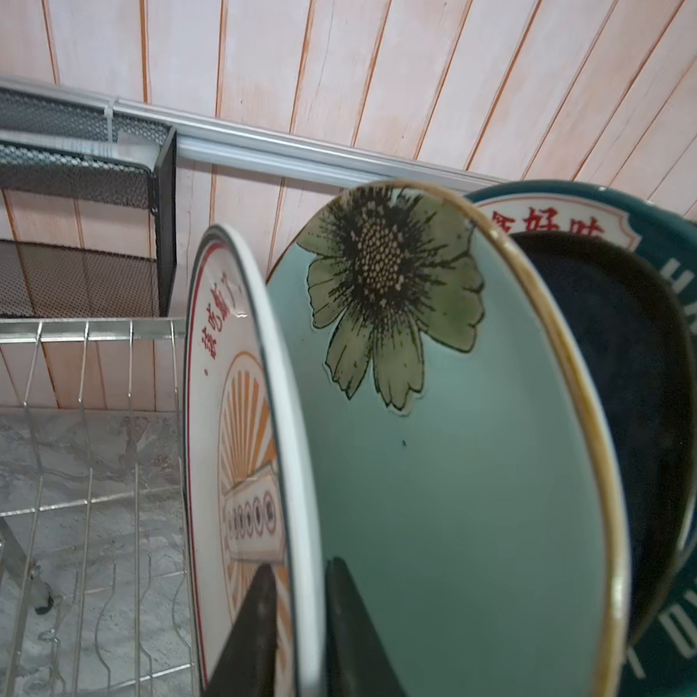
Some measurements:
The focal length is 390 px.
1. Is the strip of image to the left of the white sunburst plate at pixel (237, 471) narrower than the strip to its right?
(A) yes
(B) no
A
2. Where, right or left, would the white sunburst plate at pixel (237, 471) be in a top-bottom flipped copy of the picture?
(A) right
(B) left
B
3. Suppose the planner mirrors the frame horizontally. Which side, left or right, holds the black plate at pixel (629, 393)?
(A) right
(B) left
B
